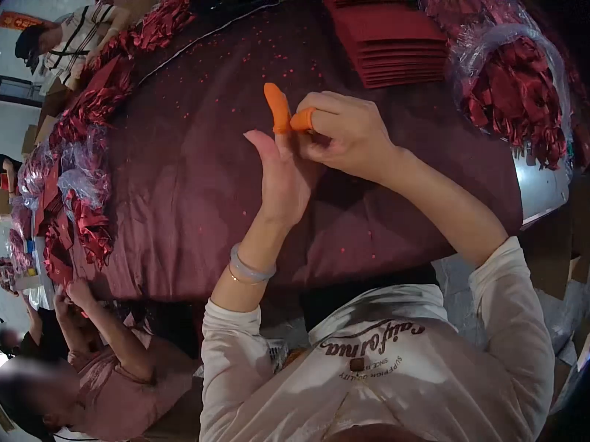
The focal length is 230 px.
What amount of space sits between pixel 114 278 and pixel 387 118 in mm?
701

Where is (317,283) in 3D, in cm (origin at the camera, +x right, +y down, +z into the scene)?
(3.4, 9.2, 32.6)

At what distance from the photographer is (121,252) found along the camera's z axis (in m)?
0.426

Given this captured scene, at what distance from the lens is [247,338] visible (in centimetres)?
29.2

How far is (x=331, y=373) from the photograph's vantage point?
0.231 meters

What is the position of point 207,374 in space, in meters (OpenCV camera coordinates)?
(-0.111, 0.208, 0.236)

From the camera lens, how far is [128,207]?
1.378ft

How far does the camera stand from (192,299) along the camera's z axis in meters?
0.384

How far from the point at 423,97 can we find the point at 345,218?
0.777ft

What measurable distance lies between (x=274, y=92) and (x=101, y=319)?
704 mm

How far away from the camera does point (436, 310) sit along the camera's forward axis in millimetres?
364

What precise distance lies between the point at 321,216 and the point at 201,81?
35.1 centimetres

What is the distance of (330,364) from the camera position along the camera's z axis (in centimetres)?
24.2

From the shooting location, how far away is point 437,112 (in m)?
0.268

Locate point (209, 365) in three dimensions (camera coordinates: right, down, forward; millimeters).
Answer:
(-110, 198, 245)

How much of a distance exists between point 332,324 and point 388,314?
0.135 meters

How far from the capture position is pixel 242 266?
27.9cm
